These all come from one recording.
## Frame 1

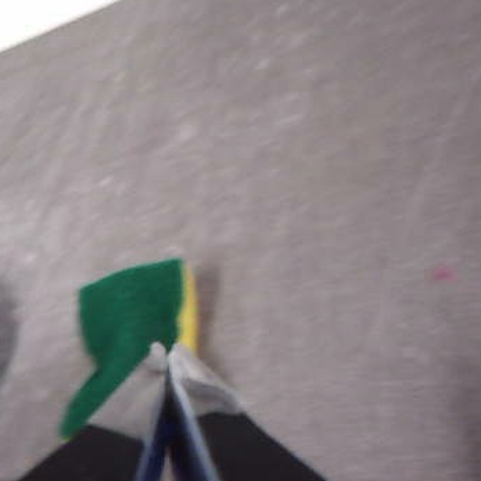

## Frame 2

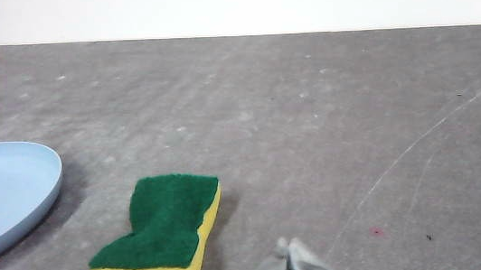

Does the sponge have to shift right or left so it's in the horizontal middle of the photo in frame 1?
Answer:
Right
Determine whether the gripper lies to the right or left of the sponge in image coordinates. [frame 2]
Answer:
Right
